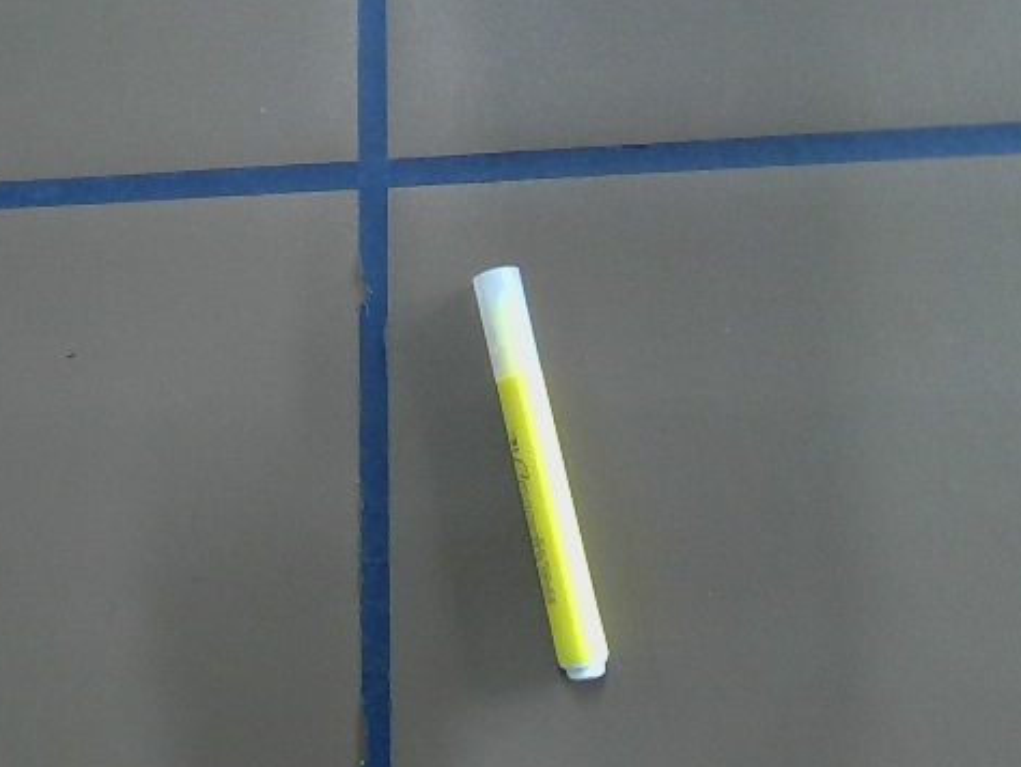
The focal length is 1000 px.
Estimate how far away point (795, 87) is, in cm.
32.7
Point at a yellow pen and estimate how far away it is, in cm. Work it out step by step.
Location: (541, 475)
Edge pixels: (494, 270), (588, 678)
Apparent size = √((588 − 494)² + (678 − 270)²) = 419 px
Real size ≈ 13.2 cm
Depth = focal length × real size / apparent size = 1000 × 13.2 / 419 = 31.5 cm
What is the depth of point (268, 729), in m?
0.334
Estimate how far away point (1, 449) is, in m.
0.358
